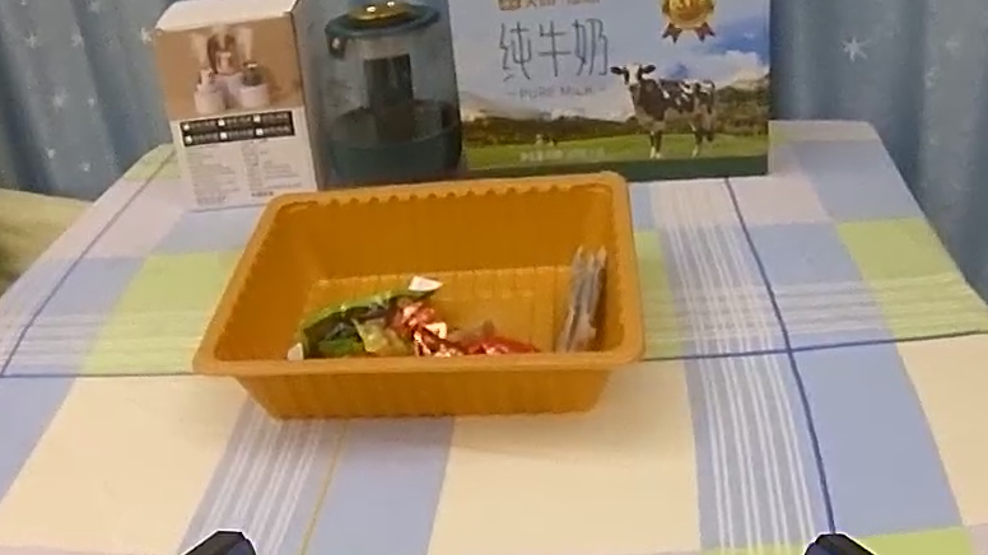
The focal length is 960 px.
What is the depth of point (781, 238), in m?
0.750
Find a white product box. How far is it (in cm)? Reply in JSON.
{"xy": [242, 106], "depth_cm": 83.0}
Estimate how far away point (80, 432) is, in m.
0.612
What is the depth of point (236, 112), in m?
0.834
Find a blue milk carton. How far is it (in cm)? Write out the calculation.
Location: (609, 61)
Edge pixels: (455, 61), (771, 50)
Apparent size = √((771 − 455)² + (61 − 50)²) = 316 px
Physical size ≈ 27.5 cm
Distance = focal length × physical size / apparent size = 960 × 27.5 / 316 = 83.5 cm
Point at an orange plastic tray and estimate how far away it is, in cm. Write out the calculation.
Location: (278, 271)
Edge pixels: (211, 313), (642, 290)
Apparent size = √((642 − 211)² + (313 − 290)²) = 432 px
Physical size ≈ 27.9 cm
Distance = focal length × physical size / apparent size = 960 × 27.9 / 432 = 62.0 cm
